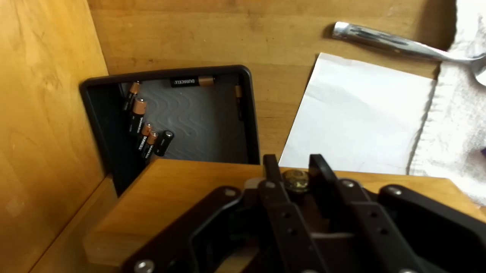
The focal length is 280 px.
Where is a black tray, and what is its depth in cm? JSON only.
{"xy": [167, 71], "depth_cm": 26.0}
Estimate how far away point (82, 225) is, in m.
0.28
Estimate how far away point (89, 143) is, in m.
0.29
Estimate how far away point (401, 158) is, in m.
0.35
